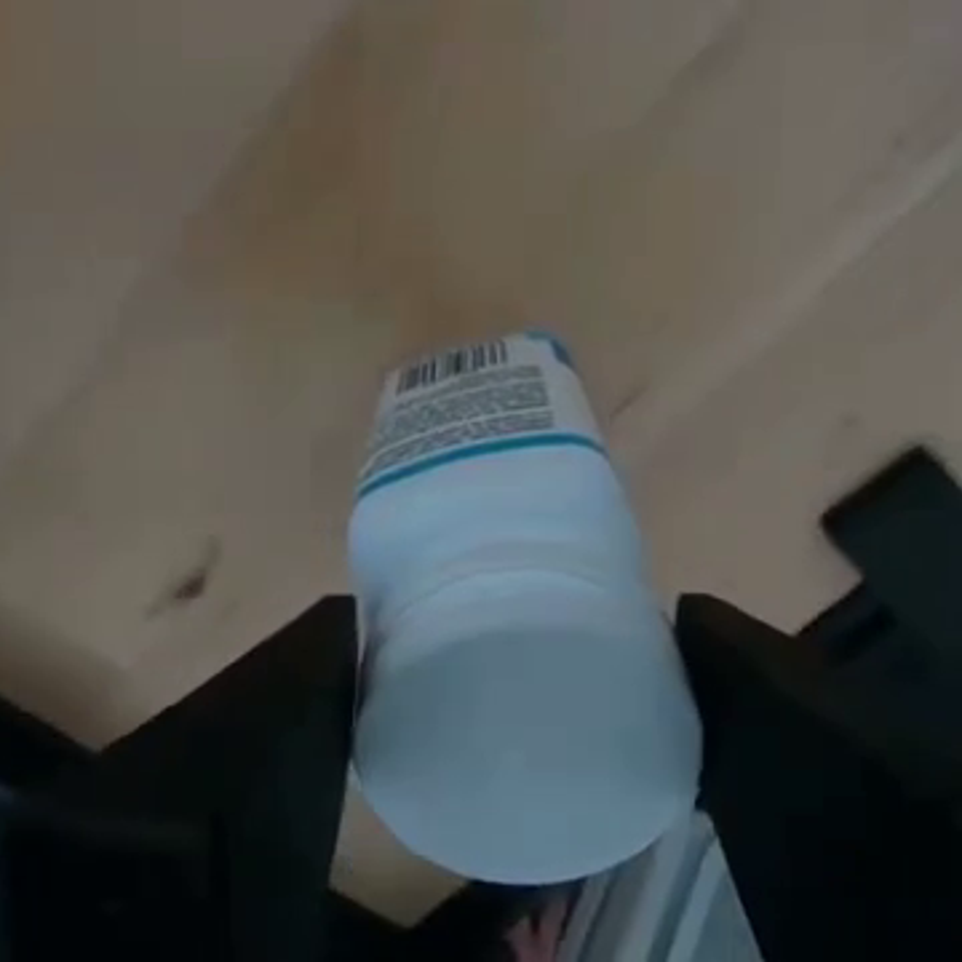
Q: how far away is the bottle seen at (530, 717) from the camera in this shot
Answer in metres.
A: 0.087 m
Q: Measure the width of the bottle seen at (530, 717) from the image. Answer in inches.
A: 1.3 in
